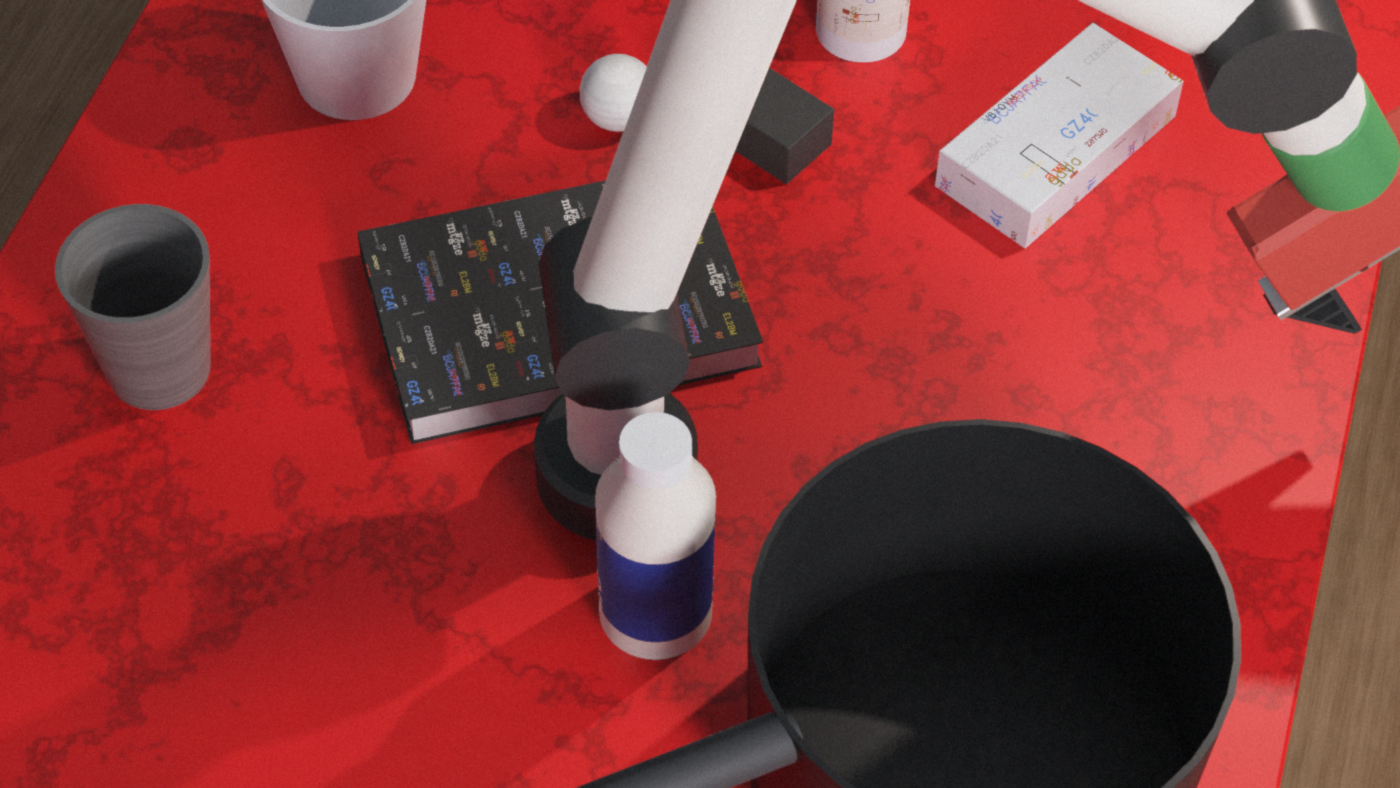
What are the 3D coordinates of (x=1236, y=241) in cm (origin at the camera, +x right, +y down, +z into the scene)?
(27.2, -7.7, 134.7)

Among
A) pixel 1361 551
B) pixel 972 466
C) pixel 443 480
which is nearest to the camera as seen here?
pixel 972 466

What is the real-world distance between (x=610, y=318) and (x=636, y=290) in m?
0.02

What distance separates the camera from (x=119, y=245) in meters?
1.26

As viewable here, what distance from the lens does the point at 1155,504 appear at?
3.687 ft

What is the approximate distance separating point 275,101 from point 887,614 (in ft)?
1.44

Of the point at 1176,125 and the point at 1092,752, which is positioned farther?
the point at 1176,125

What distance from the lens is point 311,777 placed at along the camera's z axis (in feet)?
3.81

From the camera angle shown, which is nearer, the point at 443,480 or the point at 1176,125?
the point at 443,480

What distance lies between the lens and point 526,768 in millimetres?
1164

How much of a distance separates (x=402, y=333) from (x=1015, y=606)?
321 millimetres

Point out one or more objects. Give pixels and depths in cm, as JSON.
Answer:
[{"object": "bottle", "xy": [655, 541], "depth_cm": 112.1}, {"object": "box", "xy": [1058, 134], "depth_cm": 134.9}]

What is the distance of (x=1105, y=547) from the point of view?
117.1 cm

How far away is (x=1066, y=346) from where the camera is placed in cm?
130.6

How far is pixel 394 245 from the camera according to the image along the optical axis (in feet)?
4.30

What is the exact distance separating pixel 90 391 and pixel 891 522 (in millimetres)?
396

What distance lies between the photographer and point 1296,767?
1.93m

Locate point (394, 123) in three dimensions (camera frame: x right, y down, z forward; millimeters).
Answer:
(-159, -141, 1386)
